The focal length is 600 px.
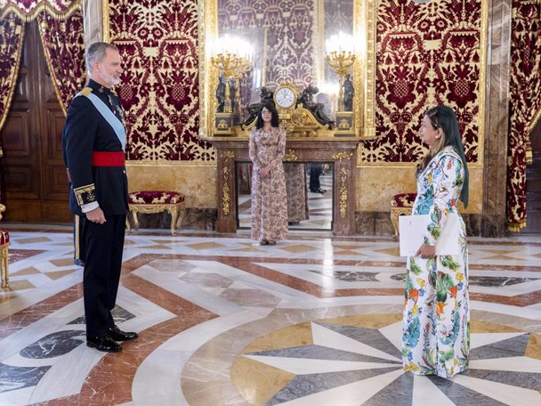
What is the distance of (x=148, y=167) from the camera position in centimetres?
818

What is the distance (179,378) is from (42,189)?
6.49m

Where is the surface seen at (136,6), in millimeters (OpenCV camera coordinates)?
(-1784, -2615, 8003)

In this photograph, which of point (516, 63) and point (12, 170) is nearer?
point (516, 63)

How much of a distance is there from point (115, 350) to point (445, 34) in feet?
18.6

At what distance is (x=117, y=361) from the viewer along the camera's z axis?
324 centimetres

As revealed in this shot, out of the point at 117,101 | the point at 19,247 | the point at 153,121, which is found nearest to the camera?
the point at 117,101

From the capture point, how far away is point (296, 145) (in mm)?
7401

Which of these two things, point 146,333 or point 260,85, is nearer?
point 146,333

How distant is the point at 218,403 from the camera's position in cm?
270

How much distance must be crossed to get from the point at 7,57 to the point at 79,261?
4.41m

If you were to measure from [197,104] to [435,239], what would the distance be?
563 cm

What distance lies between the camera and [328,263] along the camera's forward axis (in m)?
5.72

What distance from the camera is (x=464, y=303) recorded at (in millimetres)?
2870

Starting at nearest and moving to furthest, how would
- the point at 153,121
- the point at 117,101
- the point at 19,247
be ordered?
the point at 117,101 < the point at 19,247 < the point at 153,121

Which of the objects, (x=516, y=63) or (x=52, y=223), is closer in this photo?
(x=516, y=63)

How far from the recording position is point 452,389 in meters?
2.79

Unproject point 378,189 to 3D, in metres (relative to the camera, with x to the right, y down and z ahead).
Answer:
(1.36, -0.17, 7.56)

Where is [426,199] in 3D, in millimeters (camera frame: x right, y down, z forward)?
(735, -15, 2820)

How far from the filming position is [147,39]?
8.02m

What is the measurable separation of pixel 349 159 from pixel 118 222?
4363 millimetres

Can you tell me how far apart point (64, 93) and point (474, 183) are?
5.56m

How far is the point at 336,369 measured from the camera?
10.1ft
